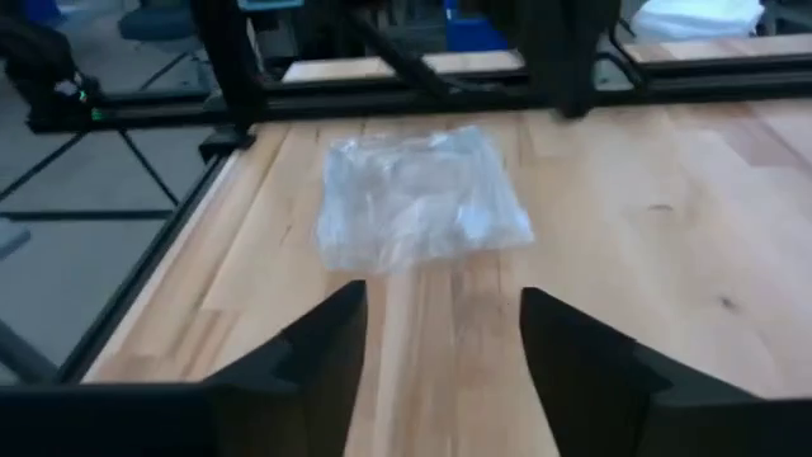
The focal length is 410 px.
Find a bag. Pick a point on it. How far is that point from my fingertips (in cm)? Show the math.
Where the fingertips would meet: pixel (448, 301), depth ~ 10.9 cm
Bag: pixel (420, 197), depth ~ 34.9 cm
Ahead = object depth - fingertip depth = 34.9 - 10.9 = 24.0 cm
Right of the fingertips ~ 0.0 cm
Down from the fingertips ~ -4.7 cm
Distance = sqrt(ahead**2 + right**2 + down**2) = sqrt(24.0**2 + 0.0**2 + (-4.7)**2) = 24.5 cm
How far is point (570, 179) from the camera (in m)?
0.359
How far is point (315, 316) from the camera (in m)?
0.082
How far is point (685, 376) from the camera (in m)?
0.062
